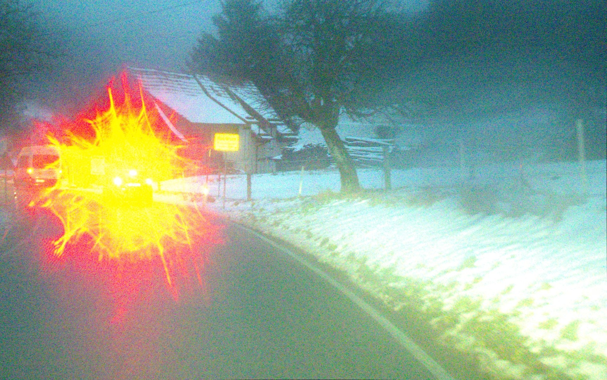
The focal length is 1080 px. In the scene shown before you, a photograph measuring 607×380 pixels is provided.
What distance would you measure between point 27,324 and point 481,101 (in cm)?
2911

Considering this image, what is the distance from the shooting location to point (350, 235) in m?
20.0

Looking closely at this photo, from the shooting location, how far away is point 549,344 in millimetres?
7931

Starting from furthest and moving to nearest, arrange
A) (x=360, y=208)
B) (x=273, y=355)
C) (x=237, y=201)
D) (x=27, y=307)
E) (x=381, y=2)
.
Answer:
(x=237, y=201), (x=381, y=2), (x=360, y=208), (x=27, y=307), (x=273, y=355)

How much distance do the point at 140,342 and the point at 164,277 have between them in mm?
6099

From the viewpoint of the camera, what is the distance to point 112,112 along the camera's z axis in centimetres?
7686

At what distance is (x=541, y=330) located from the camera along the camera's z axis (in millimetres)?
8313

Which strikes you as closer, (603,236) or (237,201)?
(603,236)

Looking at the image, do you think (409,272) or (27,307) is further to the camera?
(409,272)

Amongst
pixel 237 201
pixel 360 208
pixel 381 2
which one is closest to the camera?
pixel 360 208

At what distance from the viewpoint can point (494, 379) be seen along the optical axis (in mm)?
7898

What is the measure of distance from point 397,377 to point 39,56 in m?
39.2

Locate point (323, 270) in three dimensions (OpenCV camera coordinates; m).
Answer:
(0.35, 1.33, 17.19)

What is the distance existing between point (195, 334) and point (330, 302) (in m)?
2.76

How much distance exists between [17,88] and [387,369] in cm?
4199

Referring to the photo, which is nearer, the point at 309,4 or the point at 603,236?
the point at 603,236

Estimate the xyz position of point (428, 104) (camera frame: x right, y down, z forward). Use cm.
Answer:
(370, -236, 3142)

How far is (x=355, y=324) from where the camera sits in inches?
431

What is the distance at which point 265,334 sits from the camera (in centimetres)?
1022

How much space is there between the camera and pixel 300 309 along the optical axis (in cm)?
1214

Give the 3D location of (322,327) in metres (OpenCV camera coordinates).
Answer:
(0.21, 1.41, 10.86)

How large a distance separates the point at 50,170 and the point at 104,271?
4821 centimetres

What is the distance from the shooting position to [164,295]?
13422 millimetres
